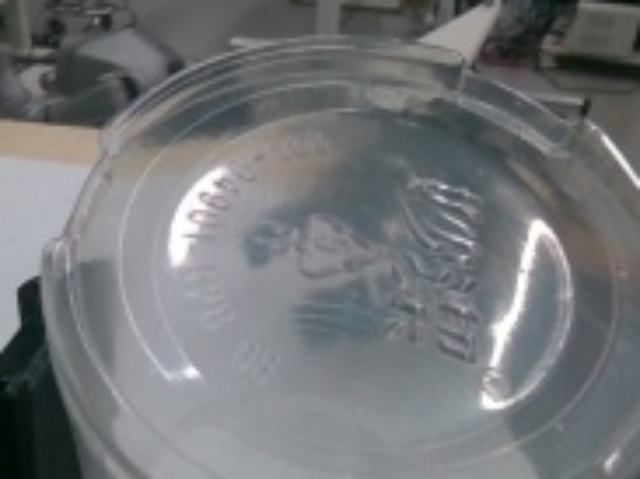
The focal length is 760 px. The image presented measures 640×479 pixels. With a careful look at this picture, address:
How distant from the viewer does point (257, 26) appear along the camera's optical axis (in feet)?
10.204

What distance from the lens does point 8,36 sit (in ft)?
8.820

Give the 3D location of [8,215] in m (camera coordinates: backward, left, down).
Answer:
(-0.549, 0.232, -0.019)

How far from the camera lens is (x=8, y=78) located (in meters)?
2.354

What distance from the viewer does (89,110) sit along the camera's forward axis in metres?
1.977

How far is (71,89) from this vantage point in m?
2.072

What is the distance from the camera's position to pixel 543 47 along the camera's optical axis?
3.183 metres

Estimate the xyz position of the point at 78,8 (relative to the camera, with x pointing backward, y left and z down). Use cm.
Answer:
(-287.1, 91.4, -86.7)

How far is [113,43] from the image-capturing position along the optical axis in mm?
2080

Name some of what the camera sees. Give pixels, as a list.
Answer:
- clear round plastic lid (368, 302)

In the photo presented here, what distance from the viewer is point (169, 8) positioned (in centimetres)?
325.3
